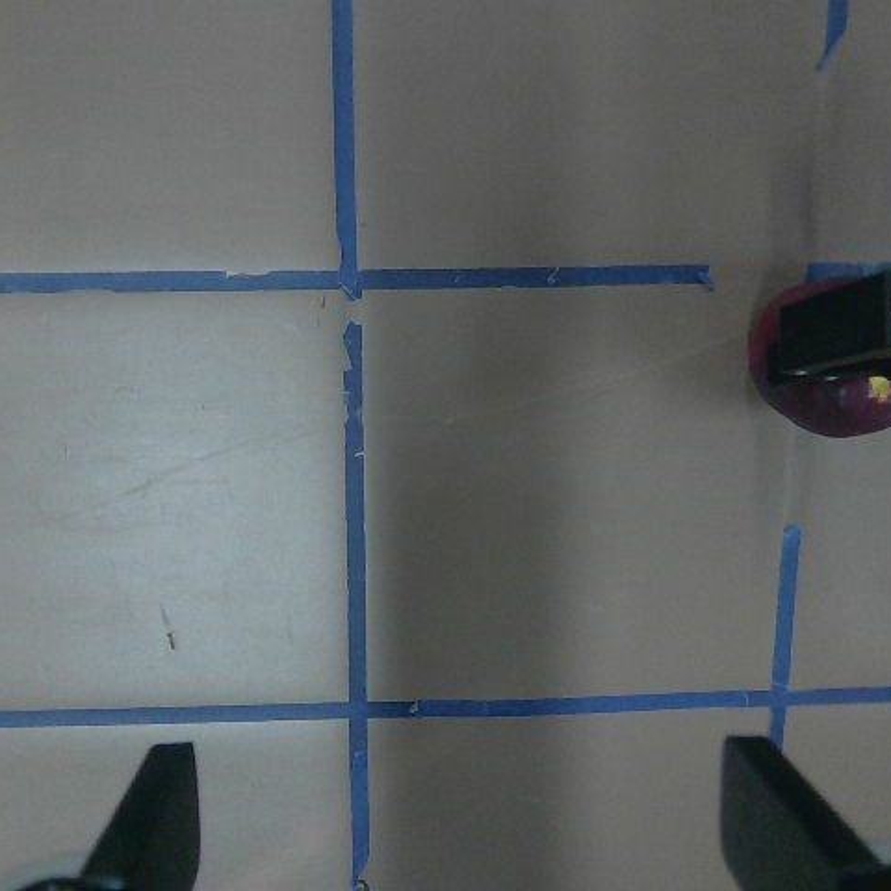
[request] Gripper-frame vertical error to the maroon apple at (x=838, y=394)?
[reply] The up/down offset of the maroon apple at (x=838, y=394) from the tool axis, in the end effector's frame, is 58 millimeters up.
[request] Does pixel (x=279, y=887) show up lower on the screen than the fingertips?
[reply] Yes.
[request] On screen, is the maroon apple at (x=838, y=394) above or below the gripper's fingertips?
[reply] The maroon apple at (x=838, y=394) appears above the gripper's fingertips in the image.
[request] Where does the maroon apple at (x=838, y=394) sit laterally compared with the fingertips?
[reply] For the maroon apple at (x=838, y=394): 192 millimeters to the right.
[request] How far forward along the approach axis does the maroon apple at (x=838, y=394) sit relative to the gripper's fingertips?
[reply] Roughly 235 millimeters.
